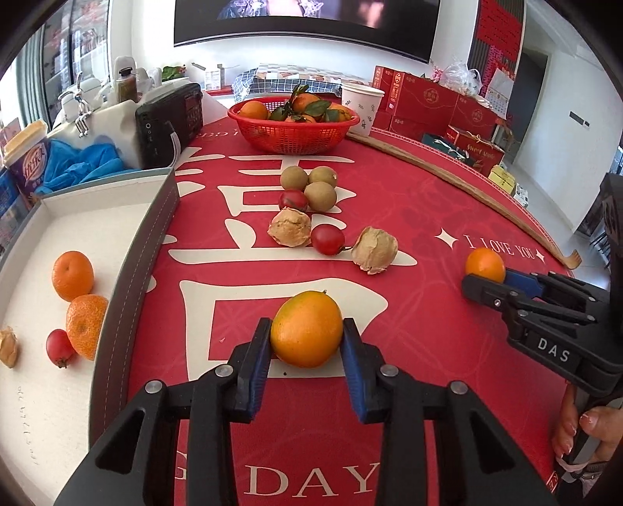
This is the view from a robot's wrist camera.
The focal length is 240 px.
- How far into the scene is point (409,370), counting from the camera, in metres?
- 0.118m
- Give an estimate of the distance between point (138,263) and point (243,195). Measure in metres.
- 0.114m
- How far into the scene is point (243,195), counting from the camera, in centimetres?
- 20.6cm
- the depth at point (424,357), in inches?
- 4.9in
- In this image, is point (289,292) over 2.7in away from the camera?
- yes
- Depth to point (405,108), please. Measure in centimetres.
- 104.1cm
